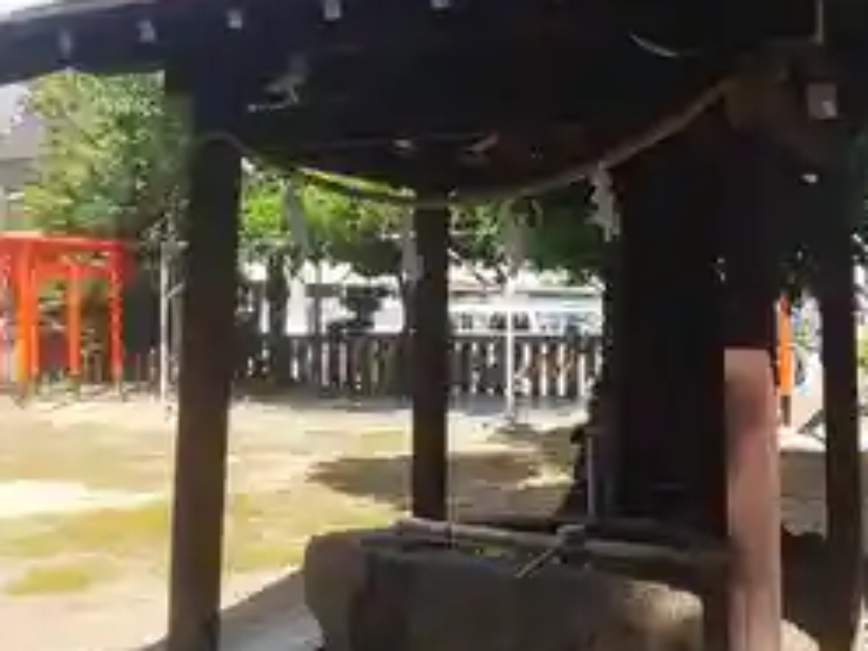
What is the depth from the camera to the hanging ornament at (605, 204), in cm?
546.9
